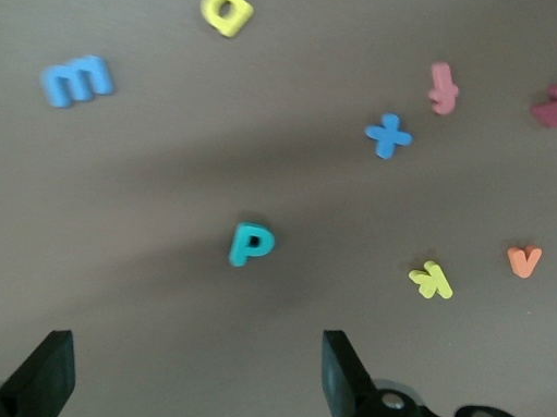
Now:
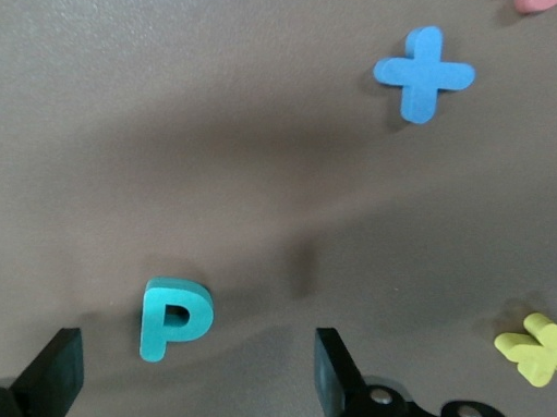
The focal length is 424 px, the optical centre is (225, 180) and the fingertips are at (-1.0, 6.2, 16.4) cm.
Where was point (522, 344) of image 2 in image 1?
[422, 274]
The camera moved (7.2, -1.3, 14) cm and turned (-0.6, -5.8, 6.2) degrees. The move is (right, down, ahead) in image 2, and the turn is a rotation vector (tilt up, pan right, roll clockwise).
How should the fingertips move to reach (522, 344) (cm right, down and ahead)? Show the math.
Match in image 1: (422, 274)
Lens distortion: small
Corrected for the turn = (422, 274) rotated by (0.6, 5.8, -6.2) degrees = (486, 249)
Parallax in y = 249 − 344 = -95 px
Pixels from centre = 249 − 180 = 69 px
Depth = (focal length × move down − pixels from centre × move ahead) / parallax = (424 × (-1.3) − 69 × 14) / (-95) = (-551.2 − 966) / (-95) = -1517.2 / (-95) = 16.0 cm
Right of the camera = (x − centre x) × depth / focal length = (522 − 225) × 16.0 / 424 = 11.2 cm
Down from the camera = (y − centre y) × depth / focal length = (344 − 180) × 16.0 / 424 = 6.2 cm
From the fingertips = (right, down, depth) − fingertips = (11.2, 6.2, 16.0) − (-1.0, 6.2, 16.4) = (12.2, 0.0, -0.4) cm
Would the fingertips close on that exact spot? no
